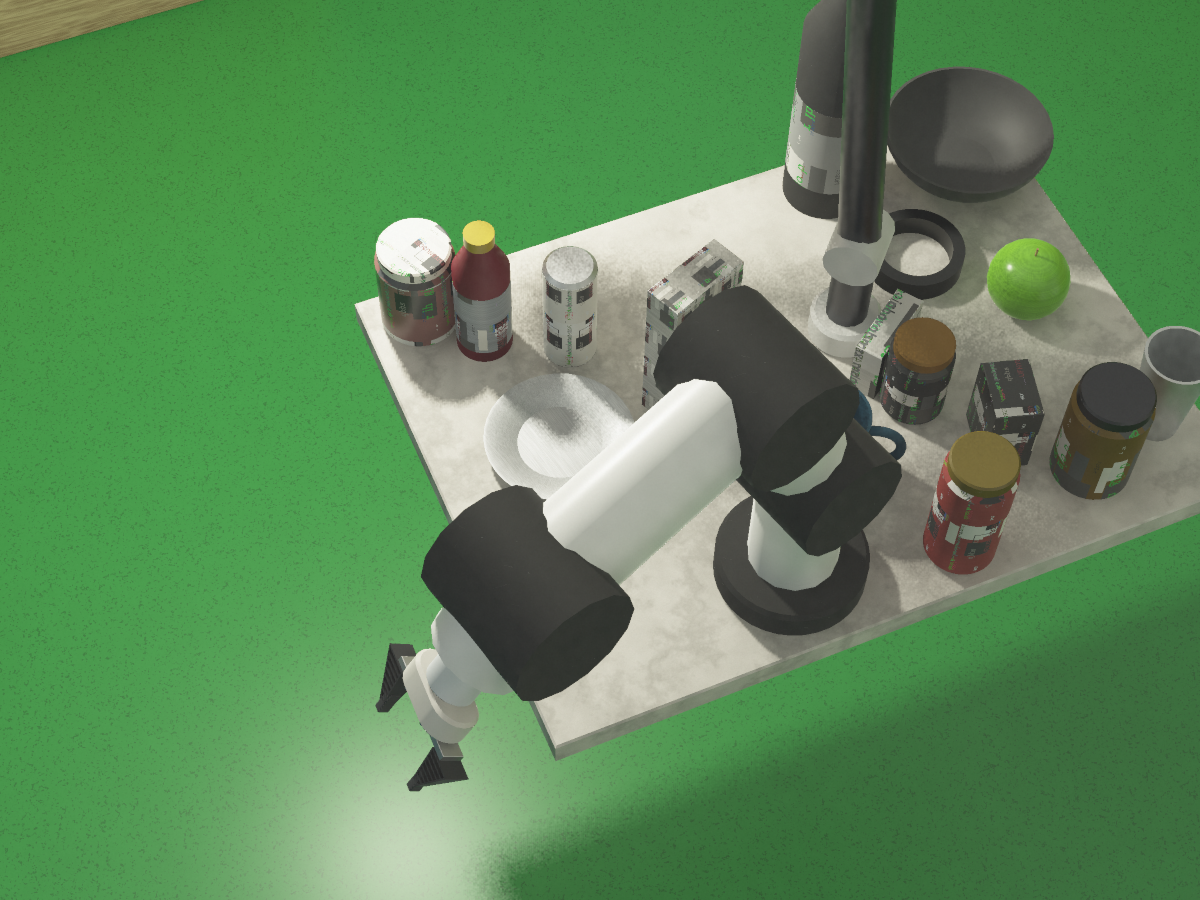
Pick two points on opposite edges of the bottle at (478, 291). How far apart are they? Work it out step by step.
Real size ≈ 5.5 cm
Edges: (453, 293), (510, 289)
Apparent size = √((510 - 453)² + (293 - 289)²) = 57 px
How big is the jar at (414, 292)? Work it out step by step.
Real size ≈ 12.9 cm
Edges: (413, 218), (415, 345)
Apparent size = √((415 - 413)² + (345 - 218)²) = 127 px
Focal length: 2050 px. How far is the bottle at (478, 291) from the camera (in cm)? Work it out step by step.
Distance = focal length × real size / apparent size = 2050 × 5.5 / 57 = 197.8 cm
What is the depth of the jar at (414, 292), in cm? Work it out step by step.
Distance = focal length × real size / apparent size = 2050 × 12.9 / 127 = 208.2 cm
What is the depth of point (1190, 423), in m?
2.021
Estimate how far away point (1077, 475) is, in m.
1.940
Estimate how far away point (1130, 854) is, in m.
2.584
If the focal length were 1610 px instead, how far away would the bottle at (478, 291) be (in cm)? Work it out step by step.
Distance = focal length × real size / apparent size = 1610 × 5.5 / 57 = 155.4 cm
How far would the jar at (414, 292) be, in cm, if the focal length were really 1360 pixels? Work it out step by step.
Distance = focal length × real size / apparent size = 1360 × 12.9 / 127 = 138.1 cm
